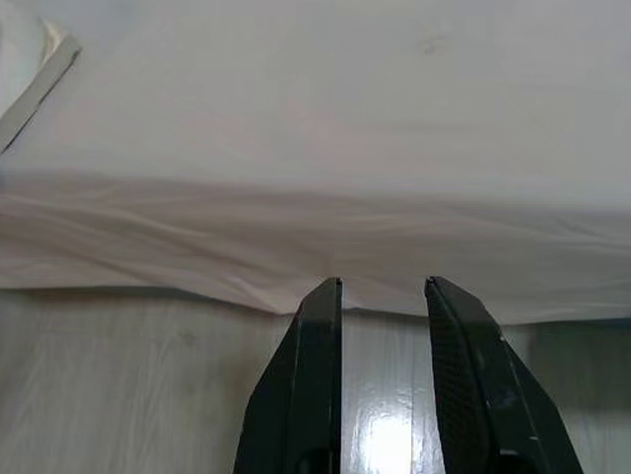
Prompt: Which one is deeper in the image, the floor near 99,412 or pixel 332,339?
Response: As for pixel 332,339 and the floor near 99,412, the farther away is the floor near 99,412.

Prompt: Which one is deeper in the image, pixel 173,253 or pixel 441,85?
Response: As for pixel 441,85 and pixel 173,253, the farther away is pixel 173,253.

Prompt: For this image, determine the depth of pixel 380,244.
Response: The estimated depth of pixel 380,244 from the camera is 40.3 cm.

Prompt: Give me the depth of pixel 414,28.
Response: In camera coordinates, pixel 414,28 has a depth of 39.7 cm.

